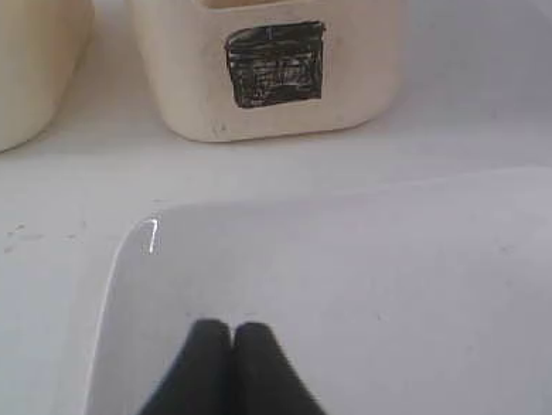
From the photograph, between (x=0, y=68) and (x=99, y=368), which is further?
(x=0, y=68)

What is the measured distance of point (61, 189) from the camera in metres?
0.442

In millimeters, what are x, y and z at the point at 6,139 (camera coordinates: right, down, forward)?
(-185, -47, 468)

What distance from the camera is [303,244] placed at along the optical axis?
15.05 inches

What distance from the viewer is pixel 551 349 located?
32.2 centimetres

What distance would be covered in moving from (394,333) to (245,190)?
0.136m

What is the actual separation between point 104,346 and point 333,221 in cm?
14.1

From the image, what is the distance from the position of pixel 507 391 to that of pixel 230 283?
0.458 ft

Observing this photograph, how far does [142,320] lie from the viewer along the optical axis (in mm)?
348

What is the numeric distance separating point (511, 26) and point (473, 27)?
2.8cm

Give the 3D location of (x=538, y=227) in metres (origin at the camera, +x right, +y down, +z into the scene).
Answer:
(0.137, 0.010, 0.379)

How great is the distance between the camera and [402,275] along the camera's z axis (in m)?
0.361

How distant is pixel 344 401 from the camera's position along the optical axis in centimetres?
30.8

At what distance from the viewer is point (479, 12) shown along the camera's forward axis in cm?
57.7

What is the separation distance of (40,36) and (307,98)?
18.5 cm

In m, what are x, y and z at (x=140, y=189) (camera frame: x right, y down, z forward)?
(-0.085, -0.012, 0.436)

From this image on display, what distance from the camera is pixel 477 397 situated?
0.306 metres

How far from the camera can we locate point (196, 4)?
0.379 meters

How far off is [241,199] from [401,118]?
0.130 m

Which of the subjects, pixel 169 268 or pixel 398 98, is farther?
pixel 398 98

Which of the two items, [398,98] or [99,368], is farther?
[398,98]
